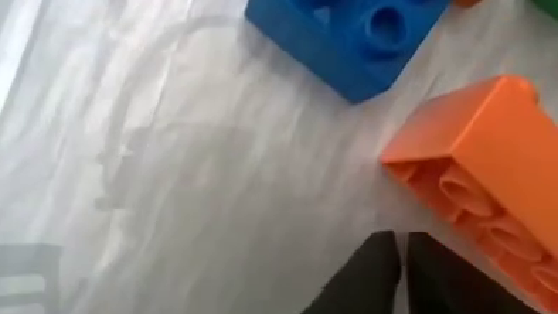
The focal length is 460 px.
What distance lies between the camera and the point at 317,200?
0.341ft

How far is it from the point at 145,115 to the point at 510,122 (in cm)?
7.1

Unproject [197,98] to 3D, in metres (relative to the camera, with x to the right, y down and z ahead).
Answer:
(-0.017, -0.012, 0.100)

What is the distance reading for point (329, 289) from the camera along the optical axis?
7.4 cm

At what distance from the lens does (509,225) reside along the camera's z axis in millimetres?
86

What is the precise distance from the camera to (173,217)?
3.87 inches

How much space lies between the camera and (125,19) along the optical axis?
3.84 inches

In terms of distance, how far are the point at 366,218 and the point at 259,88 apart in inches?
1.51

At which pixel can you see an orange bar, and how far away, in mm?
[541, 212], 80 mm

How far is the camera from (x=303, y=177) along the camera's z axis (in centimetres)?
10.4

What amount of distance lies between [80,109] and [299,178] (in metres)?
0.046

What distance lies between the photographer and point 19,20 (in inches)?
3.71

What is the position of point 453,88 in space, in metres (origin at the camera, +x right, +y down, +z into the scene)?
(0.044, -0.017, 0.111)

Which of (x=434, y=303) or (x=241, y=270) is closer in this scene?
(x=434, y=303)

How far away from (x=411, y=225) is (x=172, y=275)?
0.056m

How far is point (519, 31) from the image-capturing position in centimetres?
11.6
